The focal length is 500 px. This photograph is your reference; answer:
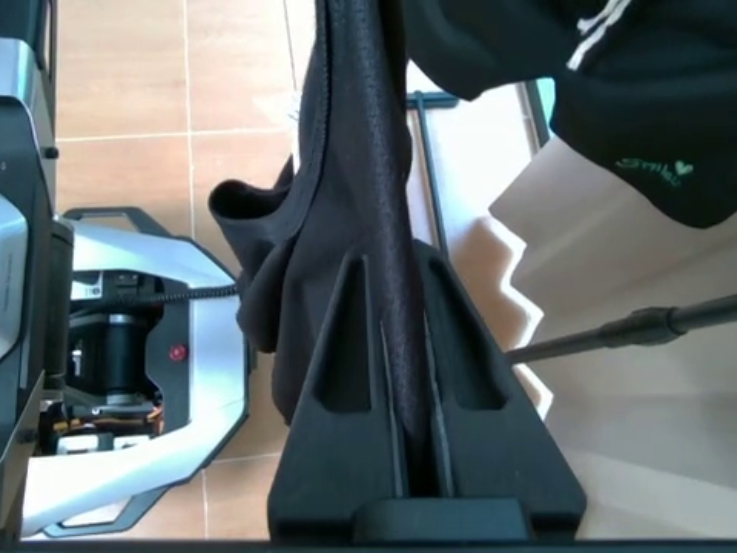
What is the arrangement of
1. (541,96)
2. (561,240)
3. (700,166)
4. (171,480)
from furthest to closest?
(541,96) → (561,240) → (171,480) → (700,166)

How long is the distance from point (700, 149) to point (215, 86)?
1143 mm

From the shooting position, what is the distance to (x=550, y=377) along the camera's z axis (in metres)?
1.163

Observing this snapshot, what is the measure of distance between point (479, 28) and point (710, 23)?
25.5 cm

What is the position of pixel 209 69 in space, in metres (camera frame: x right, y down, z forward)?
(-0.431, -0.560, 1.331)

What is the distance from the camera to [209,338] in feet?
3.096

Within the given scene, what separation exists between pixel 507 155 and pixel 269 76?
0.689 m

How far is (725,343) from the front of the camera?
2.236 ft

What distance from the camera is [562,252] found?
1.057m

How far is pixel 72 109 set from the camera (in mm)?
1249

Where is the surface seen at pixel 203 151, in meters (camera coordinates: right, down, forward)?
(-0.429, -0.325, 1.278)

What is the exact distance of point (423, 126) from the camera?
4.353ft

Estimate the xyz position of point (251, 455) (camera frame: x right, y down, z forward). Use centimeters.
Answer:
(-27.6, 42.1, 115.9)

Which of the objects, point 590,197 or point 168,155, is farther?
point 168,155

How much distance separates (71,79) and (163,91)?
236mm

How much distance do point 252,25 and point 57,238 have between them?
1159 millimetres

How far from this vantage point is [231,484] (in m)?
1.139

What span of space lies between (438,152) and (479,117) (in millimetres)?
171

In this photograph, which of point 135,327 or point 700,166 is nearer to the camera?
point 700,166

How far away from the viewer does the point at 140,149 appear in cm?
125.2

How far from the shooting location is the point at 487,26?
632 millimetres

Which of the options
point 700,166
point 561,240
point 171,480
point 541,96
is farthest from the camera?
point 541,96

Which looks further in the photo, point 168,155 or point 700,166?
point 168,155
